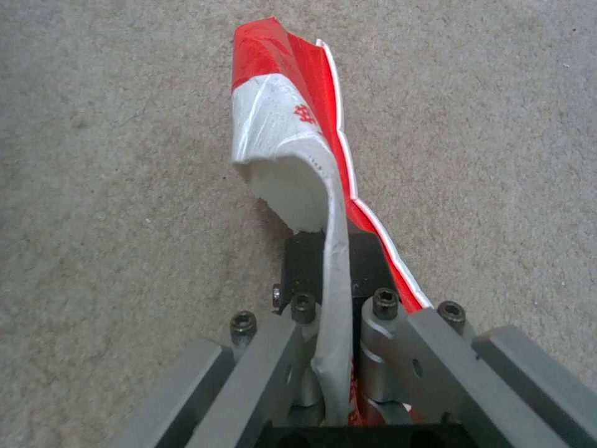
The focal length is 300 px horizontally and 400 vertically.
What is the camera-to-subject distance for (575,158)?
20.8 cm

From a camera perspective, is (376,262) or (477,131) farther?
(477,131)

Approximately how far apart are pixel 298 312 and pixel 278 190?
0.157 ft

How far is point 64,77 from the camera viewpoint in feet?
0.517

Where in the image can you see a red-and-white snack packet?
[292,137]

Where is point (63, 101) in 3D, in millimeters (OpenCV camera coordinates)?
(-122, -47, 155)

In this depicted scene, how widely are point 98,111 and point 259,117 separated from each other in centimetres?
9.6

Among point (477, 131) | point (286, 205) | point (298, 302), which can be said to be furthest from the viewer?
point (477, 131)

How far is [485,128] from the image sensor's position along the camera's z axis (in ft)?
0.669

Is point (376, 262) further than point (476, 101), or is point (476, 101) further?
point (476, 101)

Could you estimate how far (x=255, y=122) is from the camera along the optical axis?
0.400 feet

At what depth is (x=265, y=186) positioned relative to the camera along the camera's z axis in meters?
0.130

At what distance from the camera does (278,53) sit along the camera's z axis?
0.135m

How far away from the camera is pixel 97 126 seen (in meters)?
0.154

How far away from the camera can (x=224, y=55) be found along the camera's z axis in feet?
0.598

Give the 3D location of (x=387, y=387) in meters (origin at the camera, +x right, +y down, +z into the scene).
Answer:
(0.028, 0.039, 0.094)

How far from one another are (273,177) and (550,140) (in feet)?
0.684

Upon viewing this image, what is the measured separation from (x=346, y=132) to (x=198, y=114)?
0.086 meters
